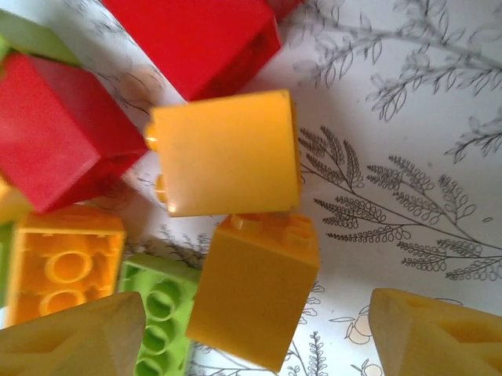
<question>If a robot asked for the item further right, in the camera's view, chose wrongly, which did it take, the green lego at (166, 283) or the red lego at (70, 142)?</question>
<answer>the red lego</answer>
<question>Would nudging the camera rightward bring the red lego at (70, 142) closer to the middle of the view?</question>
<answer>no</answer>
